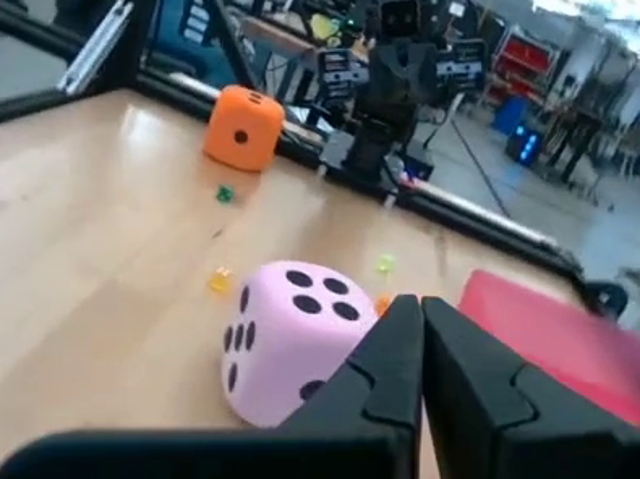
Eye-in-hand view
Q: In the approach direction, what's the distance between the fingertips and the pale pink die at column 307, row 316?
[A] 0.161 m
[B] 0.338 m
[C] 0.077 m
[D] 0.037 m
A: A
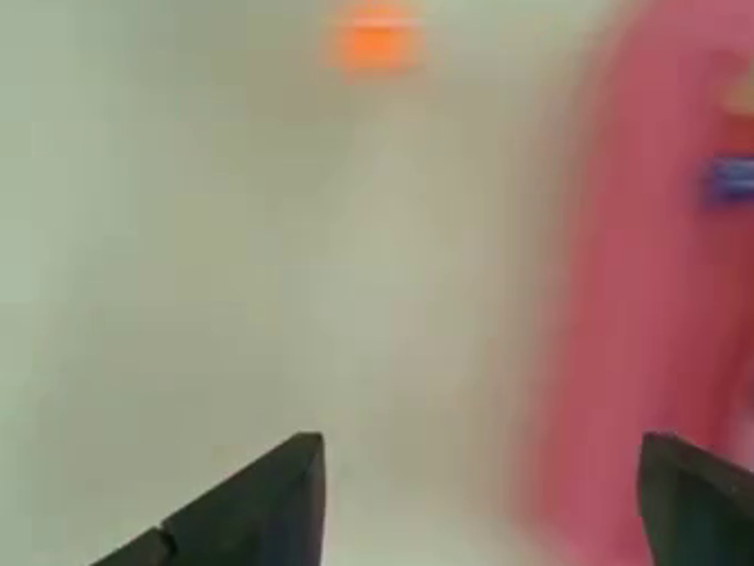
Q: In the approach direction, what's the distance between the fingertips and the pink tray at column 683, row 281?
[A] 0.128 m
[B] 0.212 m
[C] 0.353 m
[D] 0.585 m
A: A
